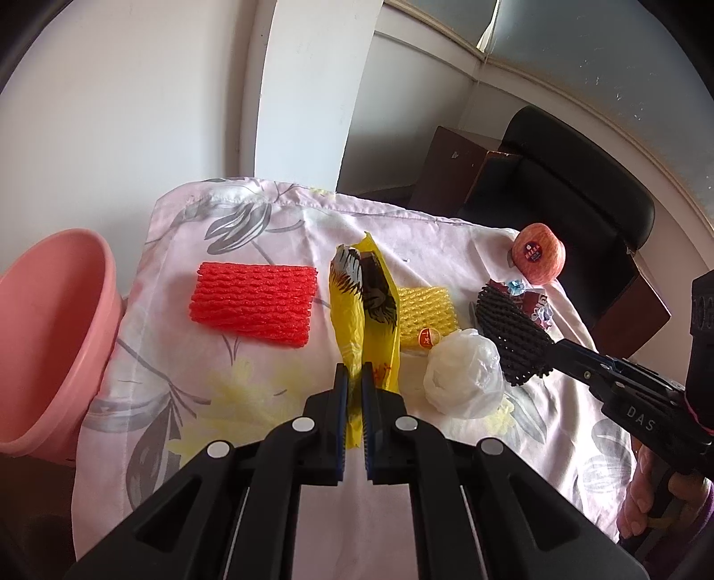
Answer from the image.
### depth of the point at (388, 428)
3.2 in.

### Please give distance of the point at (388, 428) from the point at (326, 104).
27.8 in.

### Quick one: how much further out is the point at (396, 221) than the point at (295, 362)?
5.0 in.

### Which one is more in the foreground, the point at (326, 104) or the point at (348, 497)?
The point at (348, 497).

